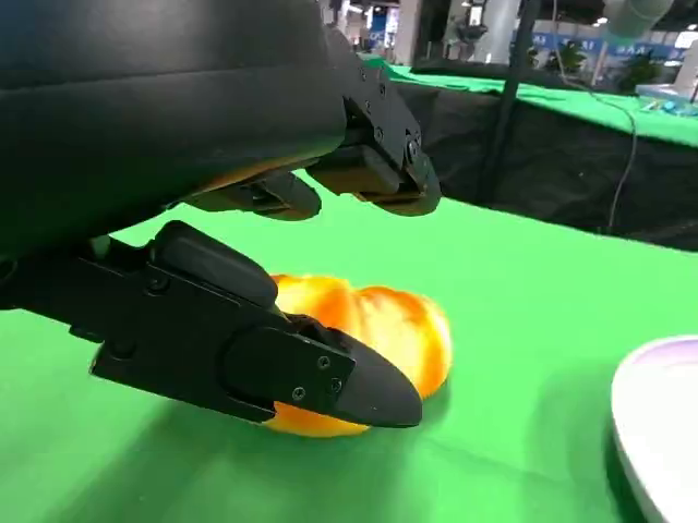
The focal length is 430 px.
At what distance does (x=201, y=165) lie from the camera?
0.214ft

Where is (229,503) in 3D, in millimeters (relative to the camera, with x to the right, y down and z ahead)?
(-41, 79, 139)

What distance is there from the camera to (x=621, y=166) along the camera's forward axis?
0.772 metres

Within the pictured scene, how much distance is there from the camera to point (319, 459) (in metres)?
0.158

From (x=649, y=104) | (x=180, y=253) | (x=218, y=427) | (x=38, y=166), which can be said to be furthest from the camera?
(x=649, y=104)

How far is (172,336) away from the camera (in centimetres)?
8.6

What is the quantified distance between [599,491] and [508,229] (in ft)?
0.938

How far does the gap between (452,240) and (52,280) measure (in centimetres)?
32.8

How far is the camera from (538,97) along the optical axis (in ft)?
2.633

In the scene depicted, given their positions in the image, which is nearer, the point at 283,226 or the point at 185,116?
the point at 185,116

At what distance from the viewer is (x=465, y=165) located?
0.863 metres

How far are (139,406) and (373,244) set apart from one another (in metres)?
0.216

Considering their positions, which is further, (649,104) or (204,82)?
(649,104)

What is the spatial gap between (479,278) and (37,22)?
0.291 m

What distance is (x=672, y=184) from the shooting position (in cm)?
75.6

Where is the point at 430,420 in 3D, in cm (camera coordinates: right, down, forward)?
(3.2, 6.7, 18.1)

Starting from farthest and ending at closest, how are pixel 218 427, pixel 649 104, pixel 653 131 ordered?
pixel 649 104 > pixel 653 131 > pixel 218 427

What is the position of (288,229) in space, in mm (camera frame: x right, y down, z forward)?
(-55, -28, 360)

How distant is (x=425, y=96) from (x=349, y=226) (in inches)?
21.73

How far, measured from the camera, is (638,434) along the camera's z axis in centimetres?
16.3

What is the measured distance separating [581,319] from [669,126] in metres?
0.669

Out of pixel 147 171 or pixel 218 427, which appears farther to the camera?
pixel 218 427

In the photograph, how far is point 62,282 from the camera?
75 millimetres
